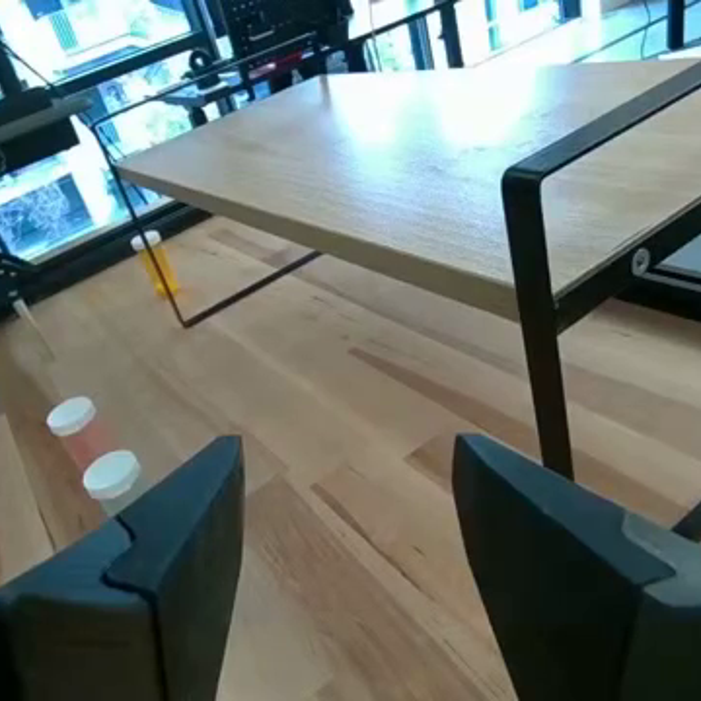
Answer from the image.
Q1. With the gripper at the image centre, which of its sides is more likely to bump the white cap at (111, 476), left or right?
A1. left

Q2. Which side should I shove the pink bottle at (76, 427) from, right or left, so it slides out of the frame across the closer side edge?
A2. right

